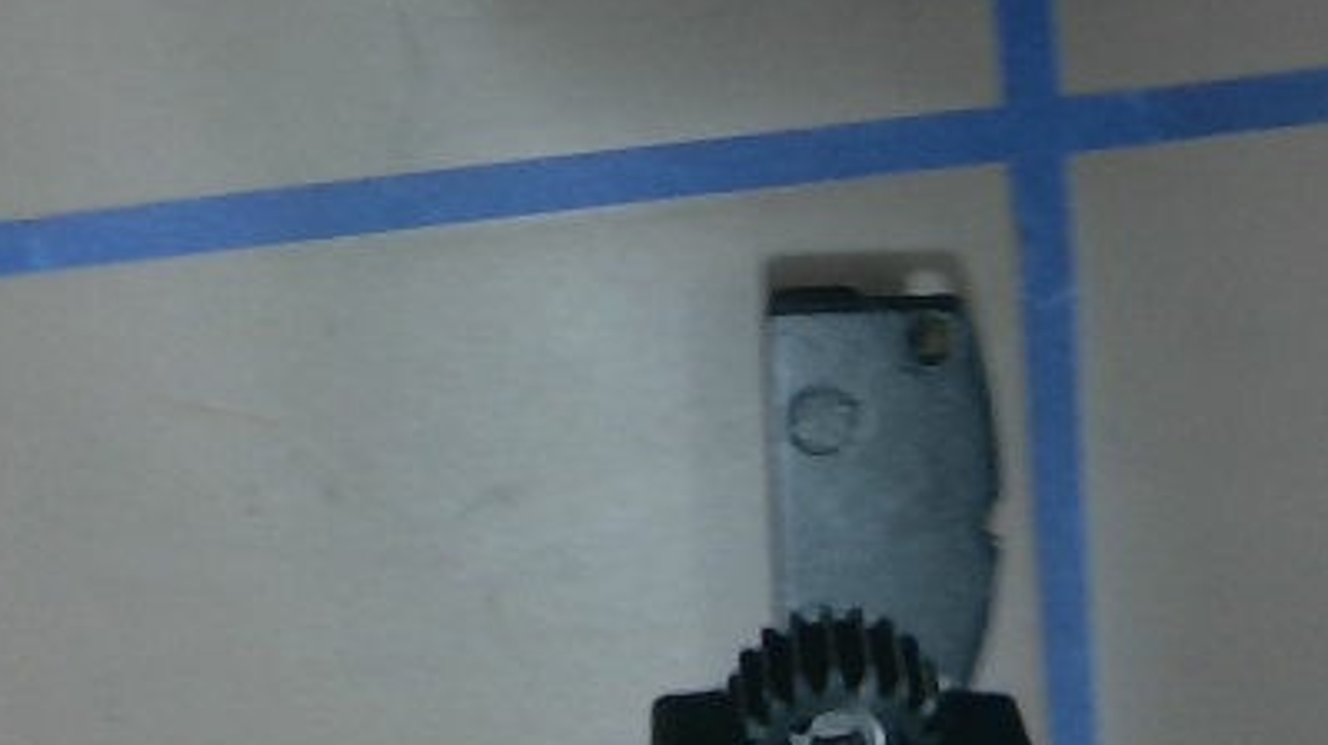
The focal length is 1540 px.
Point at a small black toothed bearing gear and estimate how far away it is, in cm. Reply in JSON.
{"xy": [833, 696], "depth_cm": 15.2}
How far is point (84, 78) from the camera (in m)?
0.25
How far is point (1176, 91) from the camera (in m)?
0.26
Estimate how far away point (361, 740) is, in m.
0.30
